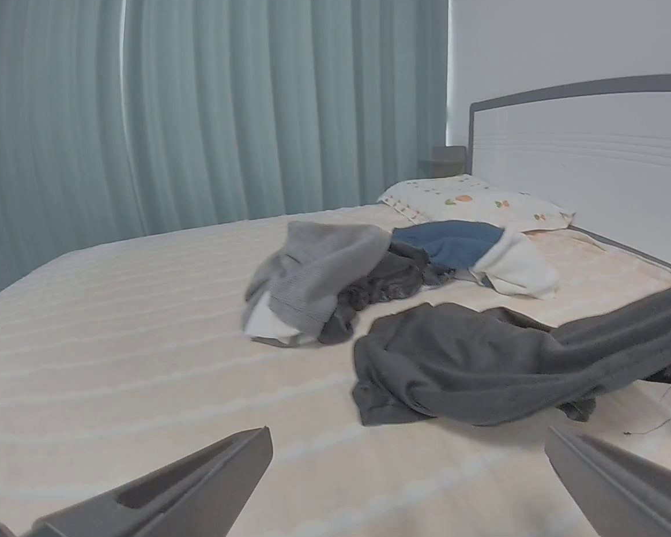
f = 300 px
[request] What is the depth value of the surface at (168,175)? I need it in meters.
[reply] About 1.472 meters.
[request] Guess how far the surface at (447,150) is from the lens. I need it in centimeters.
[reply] Estimated at 146.0 centimeters.
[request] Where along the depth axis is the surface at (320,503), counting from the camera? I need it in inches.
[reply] 7.6 inches from the camera.
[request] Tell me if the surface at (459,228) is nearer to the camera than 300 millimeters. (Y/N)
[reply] N
